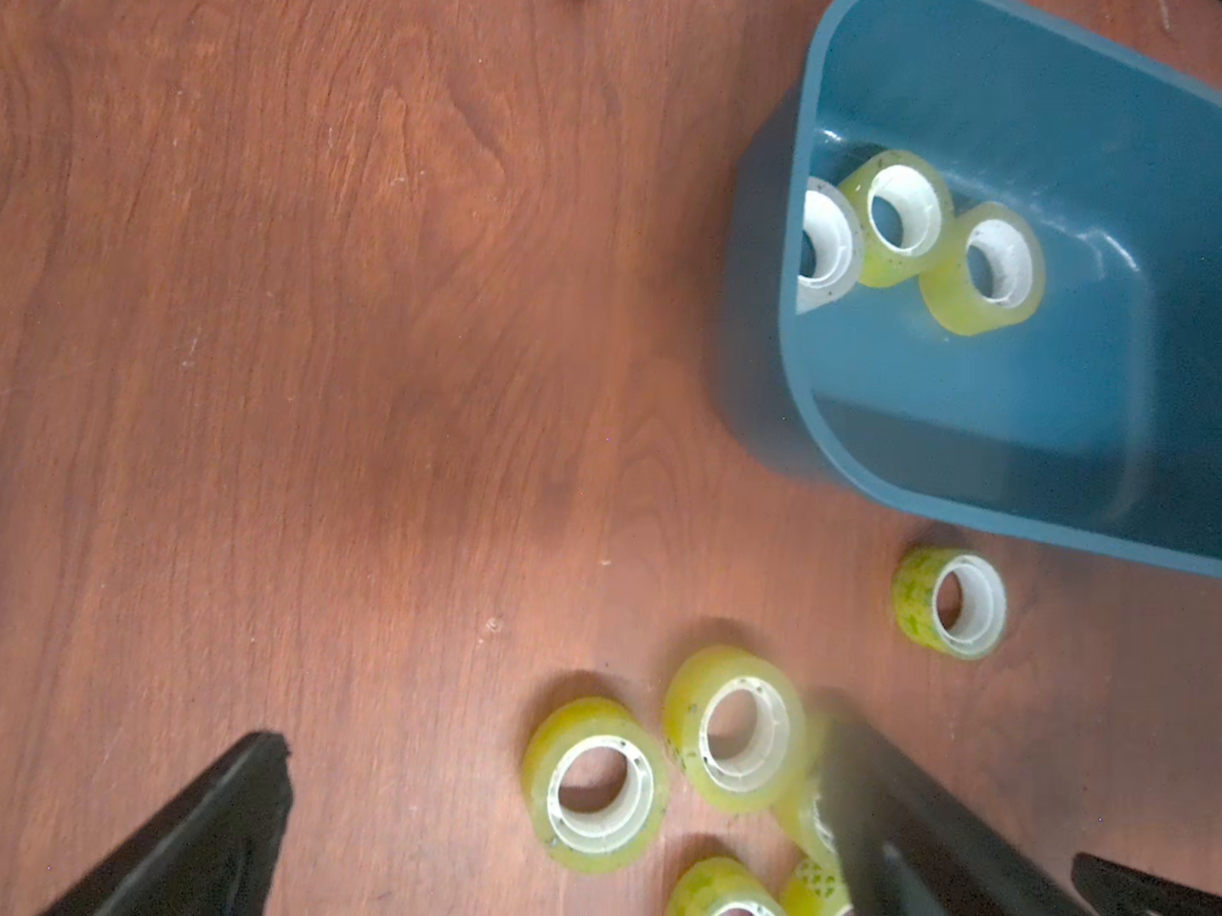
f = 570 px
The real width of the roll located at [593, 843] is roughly 47 mm.
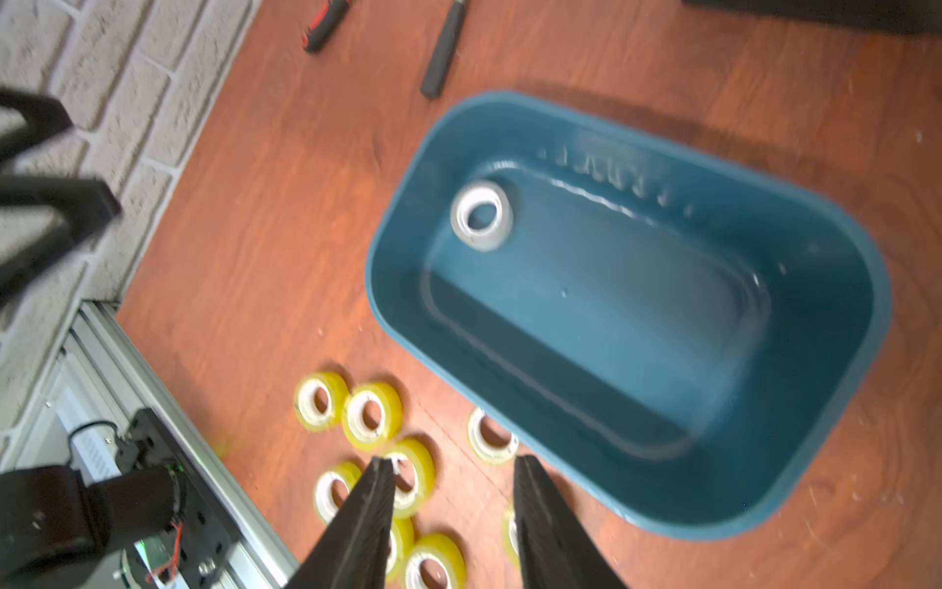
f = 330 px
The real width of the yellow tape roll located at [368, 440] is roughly 52 mm.
